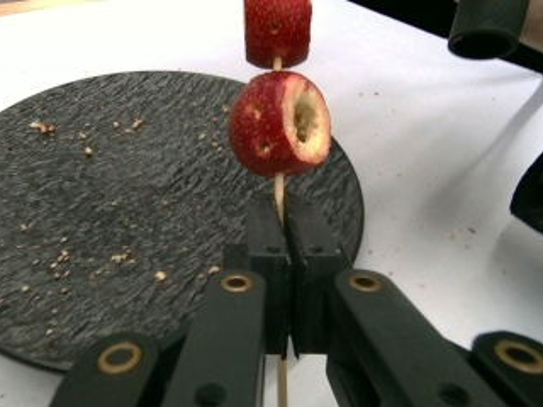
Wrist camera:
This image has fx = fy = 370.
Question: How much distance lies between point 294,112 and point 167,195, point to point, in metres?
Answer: Straight-line distance, point 294,112 to point 167,195: 0.118 metres.

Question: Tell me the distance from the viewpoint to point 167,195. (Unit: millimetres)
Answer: From the lens, point 167,195 is about 192 millimetres away.

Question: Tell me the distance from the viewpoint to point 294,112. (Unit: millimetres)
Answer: From the viewpoint of this photo, point 294,112 is 93 millimetres away.

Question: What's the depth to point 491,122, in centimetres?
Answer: Along the camera's viewing axis, point 491,122 is 31.6 centimetres out.

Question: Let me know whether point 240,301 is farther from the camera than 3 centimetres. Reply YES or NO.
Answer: YES

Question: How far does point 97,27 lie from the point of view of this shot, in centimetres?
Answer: Point 97,27 has a depth from the camera of 34.3 centimetres.

